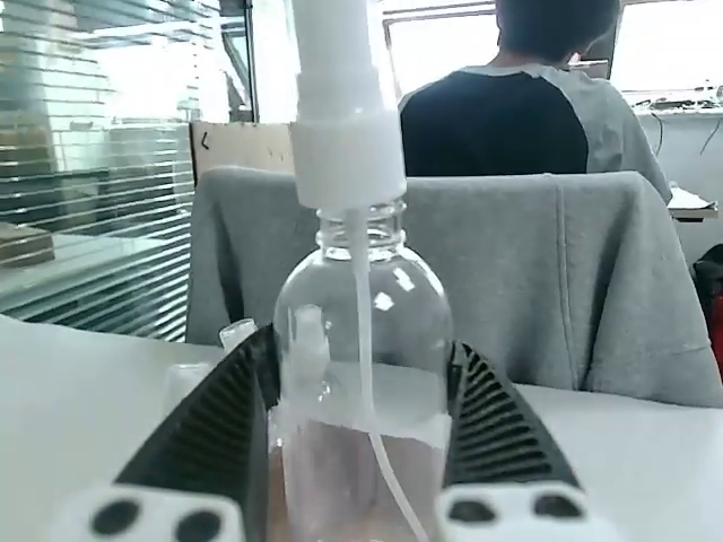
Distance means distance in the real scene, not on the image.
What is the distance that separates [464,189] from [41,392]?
1.403ft

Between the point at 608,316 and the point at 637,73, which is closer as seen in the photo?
the point at 608,316

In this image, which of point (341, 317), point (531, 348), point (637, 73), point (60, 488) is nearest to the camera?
point (341, 317)

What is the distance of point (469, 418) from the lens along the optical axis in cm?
10.2

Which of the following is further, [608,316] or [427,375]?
[608,316]

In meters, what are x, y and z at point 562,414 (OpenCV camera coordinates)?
(0.165, 0.125, 0.443)

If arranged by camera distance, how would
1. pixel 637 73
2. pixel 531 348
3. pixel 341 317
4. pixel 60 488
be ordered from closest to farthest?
1. pixel 341 317
2. pixel 60 488
3. pixel 531 348
4. pixel 637 73

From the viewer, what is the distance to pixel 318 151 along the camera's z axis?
10.1 centimetres

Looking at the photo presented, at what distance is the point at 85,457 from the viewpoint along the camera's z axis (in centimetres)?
38.1

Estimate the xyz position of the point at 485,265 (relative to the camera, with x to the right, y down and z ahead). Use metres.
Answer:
(0.103, -0.005, 0.461)

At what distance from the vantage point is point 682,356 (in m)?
0.459

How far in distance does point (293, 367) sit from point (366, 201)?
0.148ft

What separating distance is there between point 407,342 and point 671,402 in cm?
45.1

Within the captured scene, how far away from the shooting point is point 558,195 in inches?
17.53

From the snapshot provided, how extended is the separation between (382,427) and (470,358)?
0.027 m

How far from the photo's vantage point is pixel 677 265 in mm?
454

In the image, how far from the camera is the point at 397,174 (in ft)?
0.352

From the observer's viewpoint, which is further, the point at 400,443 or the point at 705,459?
the point at 705,459

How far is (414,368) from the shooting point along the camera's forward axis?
12.1 centimetres

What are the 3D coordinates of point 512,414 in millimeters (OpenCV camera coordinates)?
(28, 28, 101)

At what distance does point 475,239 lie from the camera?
45.5cm

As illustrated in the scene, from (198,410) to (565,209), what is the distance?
1.350ft

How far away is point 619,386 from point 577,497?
0.449 m
